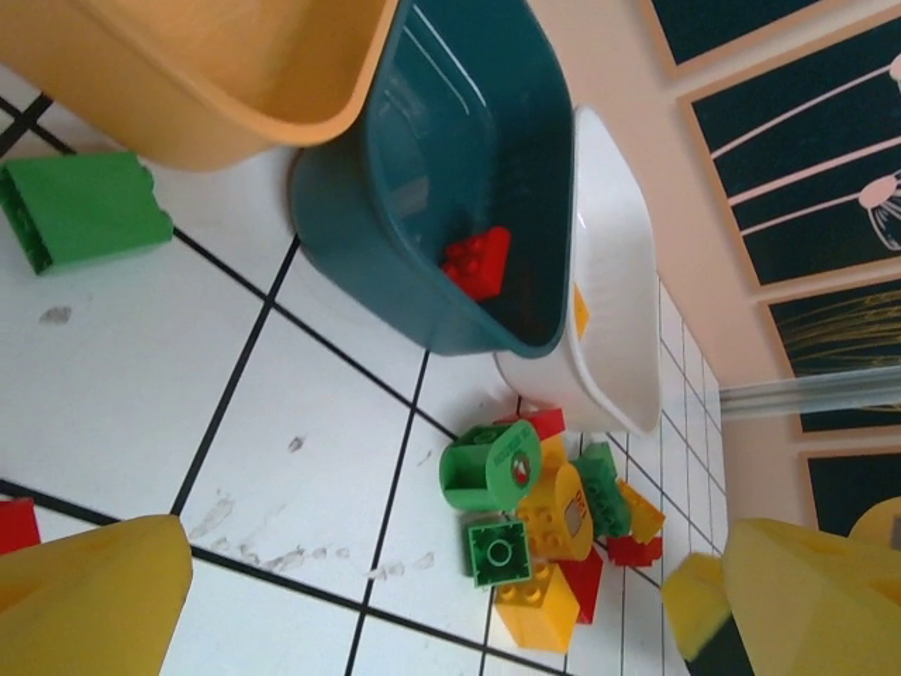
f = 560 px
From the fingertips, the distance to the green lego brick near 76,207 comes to 15.4 centimetres.
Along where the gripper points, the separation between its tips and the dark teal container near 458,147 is 33.3 centimetres.
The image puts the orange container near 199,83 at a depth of 15.0 centimetres.
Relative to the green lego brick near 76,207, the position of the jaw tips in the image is lower.
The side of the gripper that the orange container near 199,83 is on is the left.
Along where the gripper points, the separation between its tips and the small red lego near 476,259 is 24.1 centimetres.
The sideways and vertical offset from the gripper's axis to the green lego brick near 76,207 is 11.4 centimetres left and 3.4 centimetres up.
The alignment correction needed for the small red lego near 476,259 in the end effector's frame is 1.4 centimetres right and 2.9 centimetres down.
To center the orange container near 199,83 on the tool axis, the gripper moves 7.0 centimetres left and 6.8 centimetres up.
